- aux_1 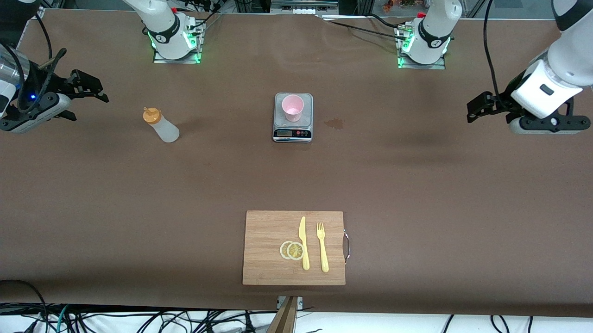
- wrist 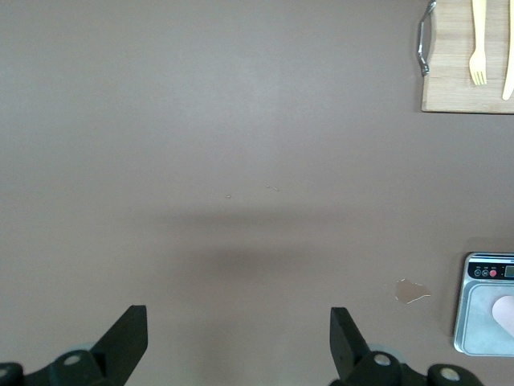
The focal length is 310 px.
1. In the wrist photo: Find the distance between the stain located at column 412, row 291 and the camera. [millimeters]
Its depth is about 602 millimeters.
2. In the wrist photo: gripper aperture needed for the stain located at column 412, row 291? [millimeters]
Maybe 56 millimeters.
